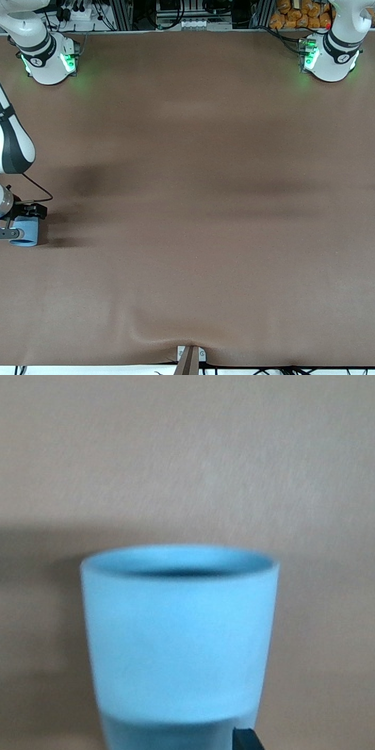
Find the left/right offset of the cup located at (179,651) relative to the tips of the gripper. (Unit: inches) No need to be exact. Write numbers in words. One inch right
